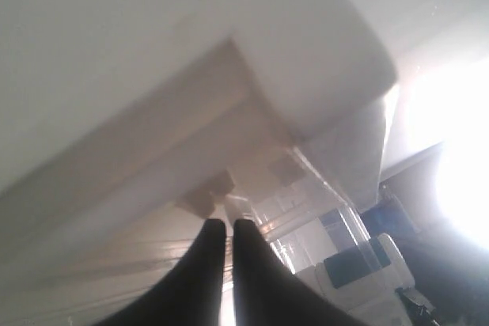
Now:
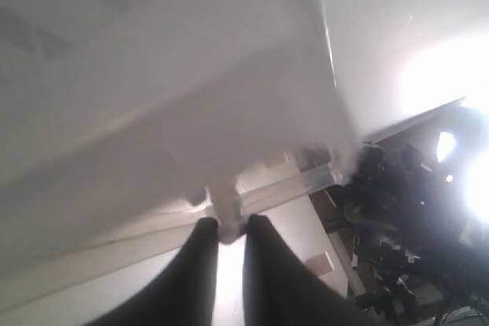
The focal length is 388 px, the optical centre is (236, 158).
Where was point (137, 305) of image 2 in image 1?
on the gripper
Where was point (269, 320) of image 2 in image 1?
on the gripper
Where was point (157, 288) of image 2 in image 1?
on the gripper
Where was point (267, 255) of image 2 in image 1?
on the gripper
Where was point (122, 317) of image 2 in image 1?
on the gripper
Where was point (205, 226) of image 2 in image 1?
on the gripper
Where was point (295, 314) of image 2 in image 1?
on the gripper
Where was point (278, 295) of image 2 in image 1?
on the gripper
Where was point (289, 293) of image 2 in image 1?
on the gripper
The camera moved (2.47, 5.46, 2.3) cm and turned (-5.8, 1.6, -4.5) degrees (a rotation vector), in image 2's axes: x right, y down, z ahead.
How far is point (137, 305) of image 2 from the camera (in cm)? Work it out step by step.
Same point in image 1: it moves with the camera, so can't triangulate
Depth ≈ 6.9 cm
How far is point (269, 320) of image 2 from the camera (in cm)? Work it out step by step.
Same point in image 1: it moves with the camera, so can't triangulate
Depth ≈ 6.6 cm
